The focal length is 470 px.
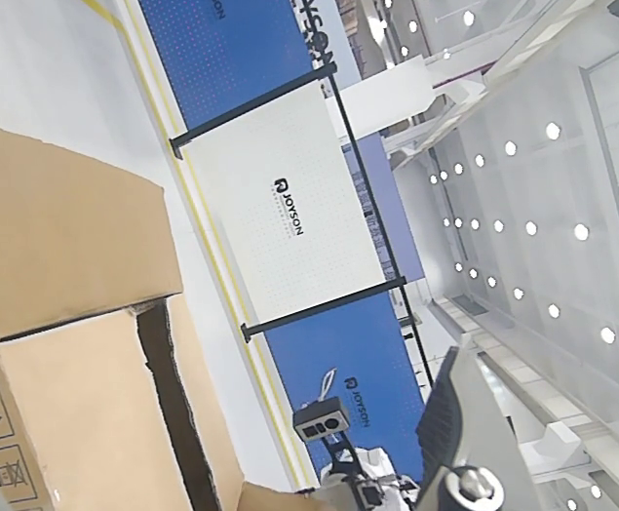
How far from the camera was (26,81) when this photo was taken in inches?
68.25

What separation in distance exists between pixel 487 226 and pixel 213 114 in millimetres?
5967

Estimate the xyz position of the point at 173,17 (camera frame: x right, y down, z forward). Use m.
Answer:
(-0.870, -1.519, 3.109)

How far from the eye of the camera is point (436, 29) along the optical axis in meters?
7.200

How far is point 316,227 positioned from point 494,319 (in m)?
5.934

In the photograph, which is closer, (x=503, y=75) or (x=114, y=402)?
(x=114, y=402)

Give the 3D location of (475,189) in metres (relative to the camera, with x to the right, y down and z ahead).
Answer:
(2.534, -0.984, 8.017)

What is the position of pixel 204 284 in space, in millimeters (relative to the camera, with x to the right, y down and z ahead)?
(-658, 173, 2915)

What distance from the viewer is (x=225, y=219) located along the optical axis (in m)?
3.180

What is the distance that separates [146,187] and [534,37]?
5911mm

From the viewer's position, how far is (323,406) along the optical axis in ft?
1.908

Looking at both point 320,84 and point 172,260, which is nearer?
point 172,260

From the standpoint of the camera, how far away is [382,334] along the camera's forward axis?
10.595 ft

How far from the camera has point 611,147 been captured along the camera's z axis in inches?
226.93

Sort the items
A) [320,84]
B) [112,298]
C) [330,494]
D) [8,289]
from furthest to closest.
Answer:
[320,84]
[330,494]
[112,298]
[8,289]

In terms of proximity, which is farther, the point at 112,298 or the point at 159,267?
the point at 159,267

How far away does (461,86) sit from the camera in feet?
20.784

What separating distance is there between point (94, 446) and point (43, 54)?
7.152 feet

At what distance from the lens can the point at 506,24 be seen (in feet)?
19.051

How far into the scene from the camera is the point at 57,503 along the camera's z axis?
0.218 metres

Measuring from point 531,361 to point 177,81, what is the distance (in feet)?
23.252

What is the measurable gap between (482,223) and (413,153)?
5.178ft

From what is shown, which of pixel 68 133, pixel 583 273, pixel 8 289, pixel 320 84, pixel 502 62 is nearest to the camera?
pixel 8 289
